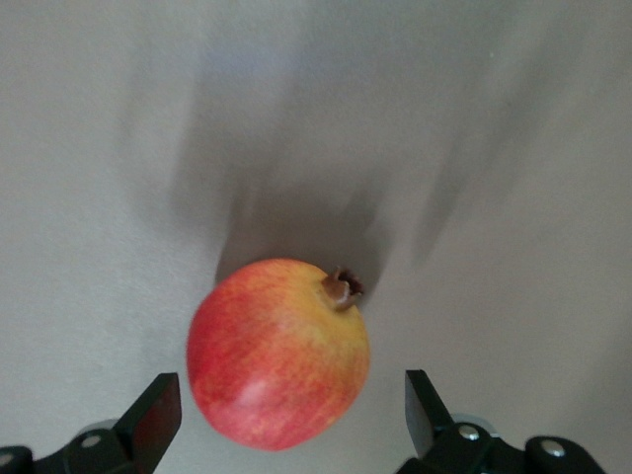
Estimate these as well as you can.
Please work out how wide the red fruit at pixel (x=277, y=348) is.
The red fruit at pixel (x=277, y=348): about 3.0 inches.

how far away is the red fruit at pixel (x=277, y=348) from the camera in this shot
Depth: 5.5 inches.

